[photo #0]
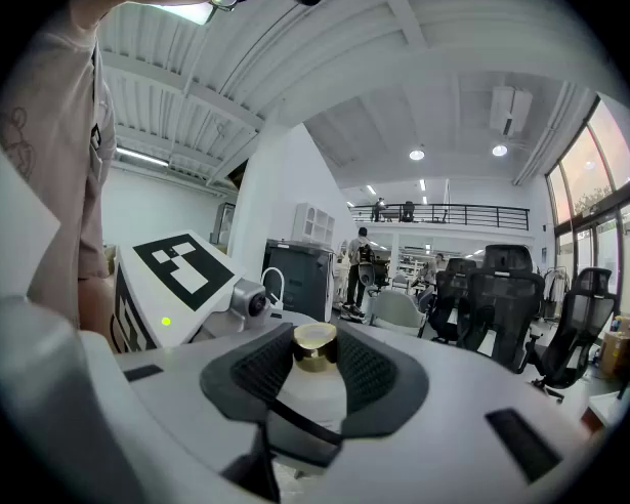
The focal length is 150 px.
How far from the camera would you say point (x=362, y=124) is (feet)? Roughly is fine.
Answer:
~13 ft
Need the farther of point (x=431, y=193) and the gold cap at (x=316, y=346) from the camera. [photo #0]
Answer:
point (x=431, y=193)
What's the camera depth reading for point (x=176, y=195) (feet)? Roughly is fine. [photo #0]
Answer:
~10 ft
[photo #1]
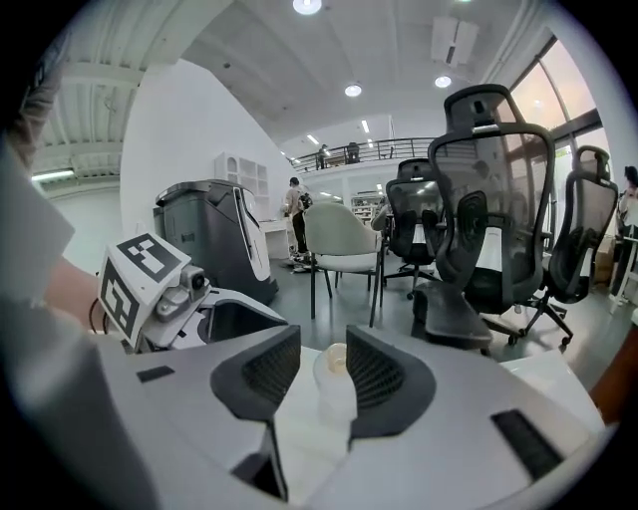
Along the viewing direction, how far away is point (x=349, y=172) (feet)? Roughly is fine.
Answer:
~16 ft
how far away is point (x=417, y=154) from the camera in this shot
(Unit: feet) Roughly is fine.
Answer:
~13 ft
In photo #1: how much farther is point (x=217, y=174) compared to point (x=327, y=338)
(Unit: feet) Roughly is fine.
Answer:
~3 ft
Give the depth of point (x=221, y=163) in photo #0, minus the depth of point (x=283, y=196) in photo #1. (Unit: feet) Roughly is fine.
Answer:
-3 ft
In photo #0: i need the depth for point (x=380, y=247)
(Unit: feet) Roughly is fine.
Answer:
~20 ft
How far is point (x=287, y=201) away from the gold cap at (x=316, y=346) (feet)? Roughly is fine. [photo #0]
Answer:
~9 ft
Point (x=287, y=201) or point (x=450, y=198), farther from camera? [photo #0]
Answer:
point (x=450, y=198)
